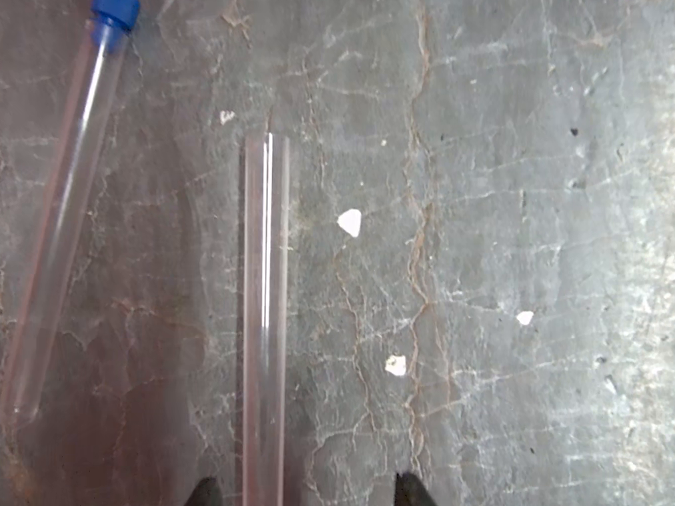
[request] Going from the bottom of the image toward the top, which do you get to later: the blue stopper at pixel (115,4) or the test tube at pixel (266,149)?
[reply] the blue stopper
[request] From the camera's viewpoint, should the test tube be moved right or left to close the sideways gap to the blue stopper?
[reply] left
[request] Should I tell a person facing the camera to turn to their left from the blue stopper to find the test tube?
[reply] yes
